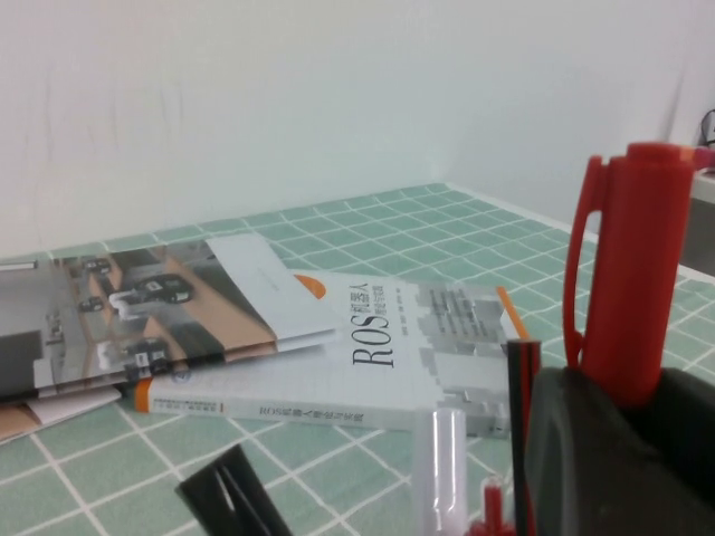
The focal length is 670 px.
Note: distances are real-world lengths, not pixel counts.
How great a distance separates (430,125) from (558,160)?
0.863ft

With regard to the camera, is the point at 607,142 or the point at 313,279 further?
the point at 607,142

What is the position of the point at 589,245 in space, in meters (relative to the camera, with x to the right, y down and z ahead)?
(0.249, -0.033, 0.709)

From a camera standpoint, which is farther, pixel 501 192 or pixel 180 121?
pixel 501 192

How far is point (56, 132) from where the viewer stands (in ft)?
1.76

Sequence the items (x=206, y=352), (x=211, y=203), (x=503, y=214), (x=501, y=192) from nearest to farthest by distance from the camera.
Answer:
(x=206, y=352)
(x=211, y=203)
(x=503, y=214)
(x=501, y=192)

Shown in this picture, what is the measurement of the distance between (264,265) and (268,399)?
0.539 feet

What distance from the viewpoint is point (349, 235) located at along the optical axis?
0.66 m

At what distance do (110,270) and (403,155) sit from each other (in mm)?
388

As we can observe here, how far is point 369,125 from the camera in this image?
730 millimetres

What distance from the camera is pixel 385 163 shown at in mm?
767

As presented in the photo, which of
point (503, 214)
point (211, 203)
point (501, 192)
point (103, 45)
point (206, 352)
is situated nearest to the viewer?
point (206, 352)

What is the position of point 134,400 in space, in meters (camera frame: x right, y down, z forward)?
(-0.125, 0.072, 0.396)

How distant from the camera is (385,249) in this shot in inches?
25.10

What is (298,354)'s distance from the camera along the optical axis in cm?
42.9

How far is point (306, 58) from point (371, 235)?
0.590 ft

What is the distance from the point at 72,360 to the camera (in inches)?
15.54

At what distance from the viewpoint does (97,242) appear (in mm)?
587

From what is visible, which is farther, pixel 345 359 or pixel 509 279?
pixel 509 279

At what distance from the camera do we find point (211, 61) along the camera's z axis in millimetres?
592

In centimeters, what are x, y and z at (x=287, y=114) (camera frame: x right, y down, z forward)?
(-6.1, -15.8, 66.1)

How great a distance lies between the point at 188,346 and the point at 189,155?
0.26 meters

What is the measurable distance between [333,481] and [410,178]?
50.9cm
